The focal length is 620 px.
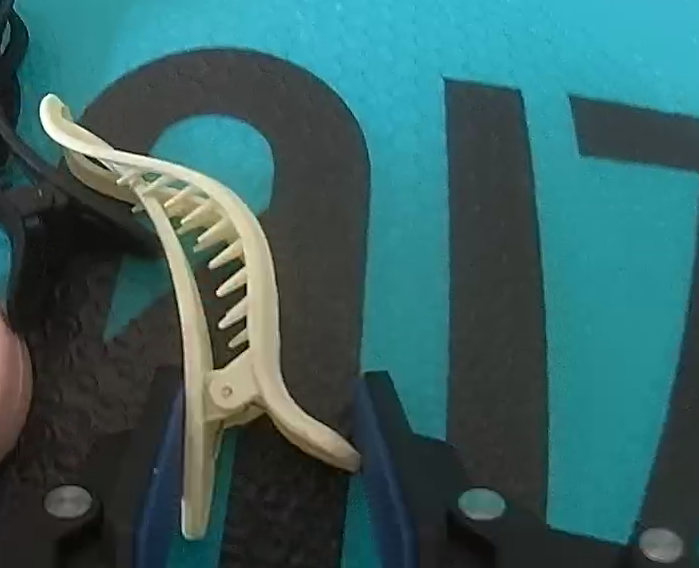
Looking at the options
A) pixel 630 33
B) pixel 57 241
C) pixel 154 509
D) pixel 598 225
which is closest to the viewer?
pixel 154 509

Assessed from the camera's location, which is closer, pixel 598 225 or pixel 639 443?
pixel 639 443

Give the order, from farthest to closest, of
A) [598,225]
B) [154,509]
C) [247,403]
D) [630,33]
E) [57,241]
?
[630,33] > [598,225] > [57,241] > [247,403] > [154,509]

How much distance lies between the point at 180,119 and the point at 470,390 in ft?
0.333

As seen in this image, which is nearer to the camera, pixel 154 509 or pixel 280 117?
pixel 154 509

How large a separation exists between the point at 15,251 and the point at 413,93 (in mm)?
114

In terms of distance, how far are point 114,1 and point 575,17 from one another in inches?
6.22

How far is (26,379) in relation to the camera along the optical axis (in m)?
0.117

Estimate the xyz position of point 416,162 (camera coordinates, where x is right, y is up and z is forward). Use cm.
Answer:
(1.8, 3.2, 15.9)

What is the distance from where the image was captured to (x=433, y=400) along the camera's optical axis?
0.444 feet

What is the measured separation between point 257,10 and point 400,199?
78 mm

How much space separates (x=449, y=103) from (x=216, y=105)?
0.216ft

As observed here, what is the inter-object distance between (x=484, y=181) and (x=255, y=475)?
0.308 ft

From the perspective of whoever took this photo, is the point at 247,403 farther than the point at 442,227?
No

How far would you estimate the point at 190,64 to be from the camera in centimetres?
16.3

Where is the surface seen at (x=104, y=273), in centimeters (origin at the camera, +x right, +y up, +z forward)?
(-5.8, 0.2, 13.7)

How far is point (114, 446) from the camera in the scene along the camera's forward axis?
9.2 centimetres

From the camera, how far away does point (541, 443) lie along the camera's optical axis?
13.4cm

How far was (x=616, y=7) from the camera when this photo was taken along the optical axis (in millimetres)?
199

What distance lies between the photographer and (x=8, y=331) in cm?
11.4

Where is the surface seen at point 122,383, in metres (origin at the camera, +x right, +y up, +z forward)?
(-0.049, -0.023, 0.128)

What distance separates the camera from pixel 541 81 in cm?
17.7

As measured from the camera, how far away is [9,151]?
140 mm
